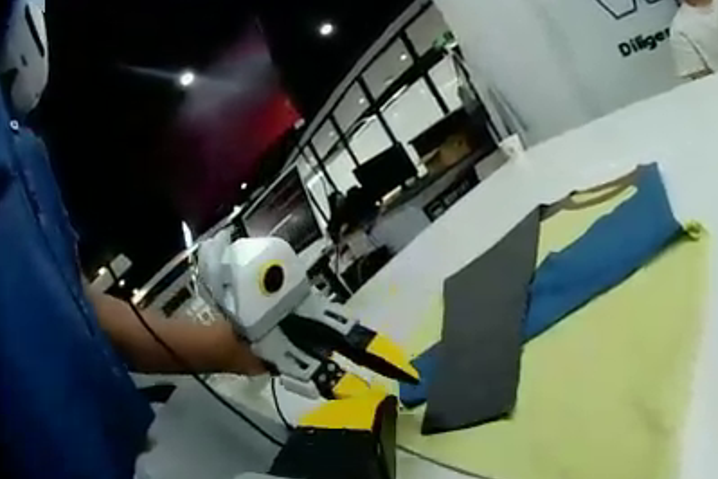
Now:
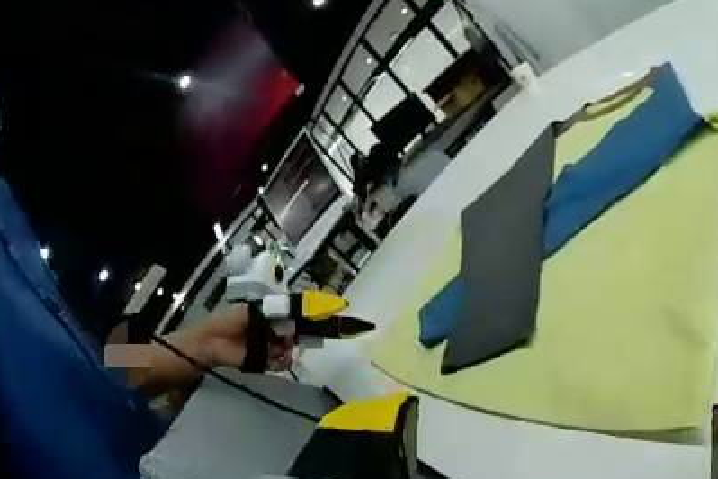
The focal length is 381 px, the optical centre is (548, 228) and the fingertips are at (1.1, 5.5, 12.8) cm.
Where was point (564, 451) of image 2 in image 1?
out of view
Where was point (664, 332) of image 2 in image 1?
[635, 419]
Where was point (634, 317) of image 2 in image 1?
[608, 403]
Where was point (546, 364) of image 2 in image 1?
[525, 437]
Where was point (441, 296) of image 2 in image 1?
[421, 360]
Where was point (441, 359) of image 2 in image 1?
[421, 420]
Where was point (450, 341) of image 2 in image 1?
[430, 404]
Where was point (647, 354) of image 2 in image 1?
[619, 435]
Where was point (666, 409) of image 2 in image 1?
out of view
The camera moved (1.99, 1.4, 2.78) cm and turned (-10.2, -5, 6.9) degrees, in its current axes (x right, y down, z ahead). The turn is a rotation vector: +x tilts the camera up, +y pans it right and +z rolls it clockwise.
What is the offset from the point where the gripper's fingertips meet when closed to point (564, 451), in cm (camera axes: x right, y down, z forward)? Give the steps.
Same point in image 1: out of view, so can't triangulate
Depth by eye: about 15.5 cm
Right of the camera: about 0.7 cm
Down from the camera: about 10.3 cm
From the fingertips = (right, down, depth) - fingertips = (0.7, 10.3, 15.5) - (1.1, 5.5, 12.8) = (-0.4, 4.8, 2.7) cm
Is that point where the fingertips would close? no
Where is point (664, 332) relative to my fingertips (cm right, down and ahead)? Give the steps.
Same point in image 1: (635, 419)
Lens distortion: too large to triangulate
Depth by eye: about 17.2 cm
Right of the camera: about 5.6 cm
Down from the camera: about 5.0 cm
From the fingertips = (right, down, depth) - fingertips = (5.6, 5.0, 17.2) - (1.1, 5.5, 12.8) = (4.5, -0.5, 4.4) cm
Is that point where the fingertips would close? no
